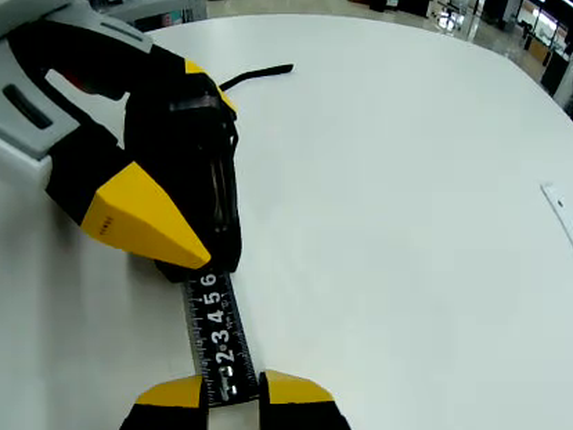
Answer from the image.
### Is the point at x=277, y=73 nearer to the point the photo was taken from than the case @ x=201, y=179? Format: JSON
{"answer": false}

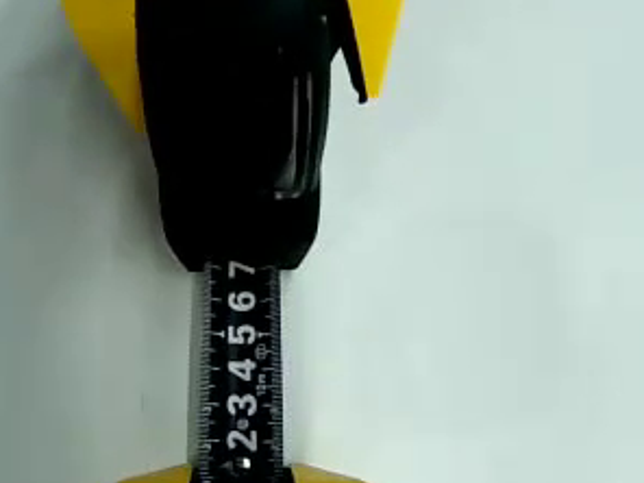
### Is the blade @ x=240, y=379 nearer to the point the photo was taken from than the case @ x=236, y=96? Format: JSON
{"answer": false}

